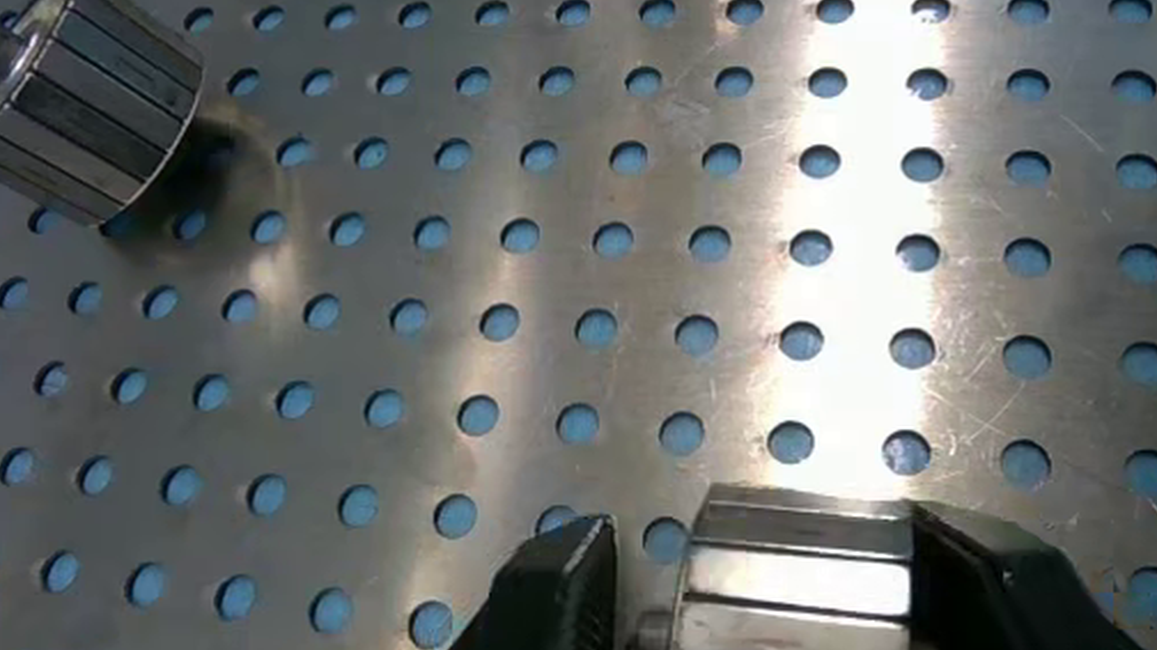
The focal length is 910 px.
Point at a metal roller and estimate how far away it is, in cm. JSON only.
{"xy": [79, 109], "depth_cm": 13.8}
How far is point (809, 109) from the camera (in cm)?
13.8
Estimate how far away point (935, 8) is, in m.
0.142
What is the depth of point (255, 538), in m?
0.127
